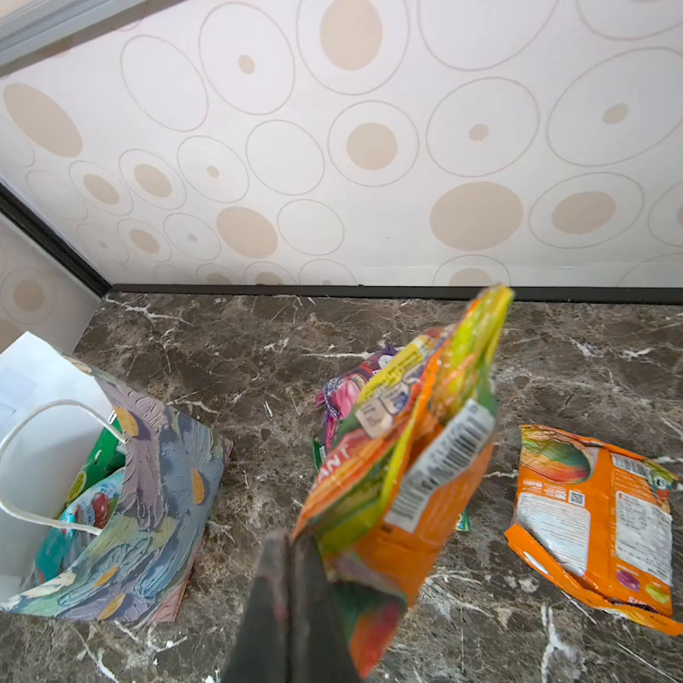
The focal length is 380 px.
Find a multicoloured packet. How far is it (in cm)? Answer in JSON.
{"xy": [589, 532], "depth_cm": 33.5}
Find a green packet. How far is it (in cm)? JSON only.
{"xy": [111, 456], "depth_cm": 40.8}
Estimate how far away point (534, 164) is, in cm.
40.3
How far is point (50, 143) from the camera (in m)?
0.570
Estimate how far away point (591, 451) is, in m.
0.375
